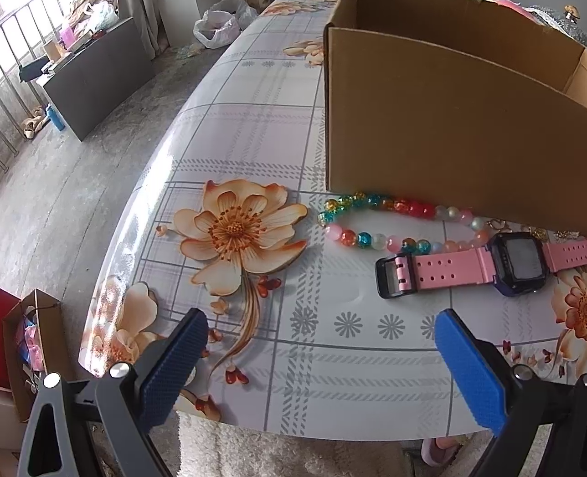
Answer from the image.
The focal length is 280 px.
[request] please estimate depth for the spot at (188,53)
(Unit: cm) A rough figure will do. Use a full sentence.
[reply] The spot at (188,53) appears at a camera distance of 129 cm.
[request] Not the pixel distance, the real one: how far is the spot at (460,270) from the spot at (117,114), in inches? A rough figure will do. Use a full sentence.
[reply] The Euclidean distance from the spot at (460,270) to the spot at (117,114) measures 59 in.
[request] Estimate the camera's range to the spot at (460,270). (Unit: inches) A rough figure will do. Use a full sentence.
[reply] Measured from the camera, the spot at (460,270) is 6 in away.
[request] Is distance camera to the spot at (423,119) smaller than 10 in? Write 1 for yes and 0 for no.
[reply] 1
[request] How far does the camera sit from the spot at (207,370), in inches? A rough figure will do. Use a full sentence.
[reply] The camera sees the spot at (207,370) at a depth of 5 in.
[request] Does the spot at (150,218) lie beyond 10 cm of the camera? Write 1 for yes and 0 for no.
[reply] 1
